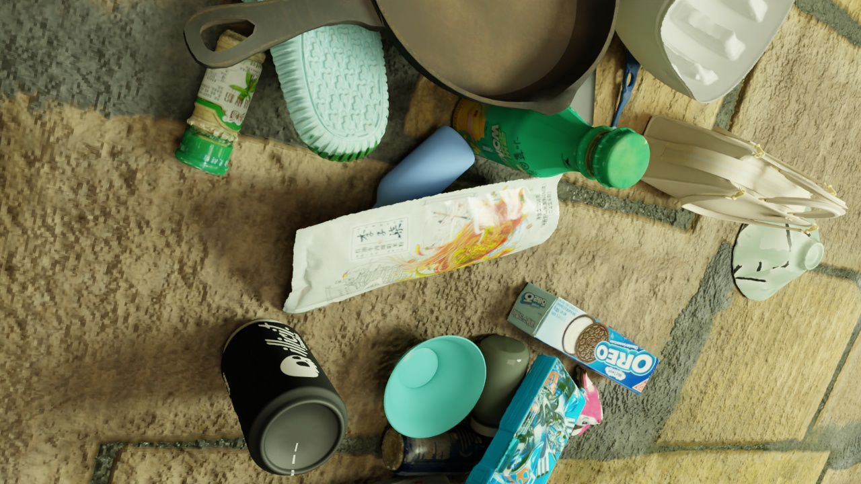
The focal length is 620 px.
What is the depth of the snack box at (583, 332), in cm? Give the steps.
Edges: (515, 299), (650, 376)
Physical size ≈ 19.1 cm
Size in pixels = √((650 − 515)² + (376 − 299)²) = 155 px
Depth = focal length × physical size / size in pixels = 620 × 19.1 / 155 = 76.4 cm
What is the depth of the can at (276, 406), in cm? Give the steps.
Edges: (244, 324), (317, 468)
Physical size ≈ 14.0 cm
Size in pixels = √((317 − 244)² + (468 − 324)²) = 161 px
Depth = focal length × physical size / size in pixels = 620 × 14.0 / 161 = 53.9 cm
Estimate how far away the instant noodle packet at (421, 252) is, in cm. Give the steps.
Edges: (292, 272), (558, 198)
Physical size ≈ 26.2 cm
Size in pixels = √((558 − 292)² + (272 − 198)²) = 276 px
Depth = focal length × physical size / size in pixels = 620 × 26.2 / 276 = 58.9 cm
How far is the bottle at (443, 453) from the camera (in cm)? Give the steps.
Edges: (381, 449), (489, 444)
Physical size ≈ 12.5 cm
Size in pixels = √((489 − 381)² + (449 − 444)²) = 108 px
Depth = focal length × physical size / size in pixels = 620 × 12.5 / 108 = 71.8 cm
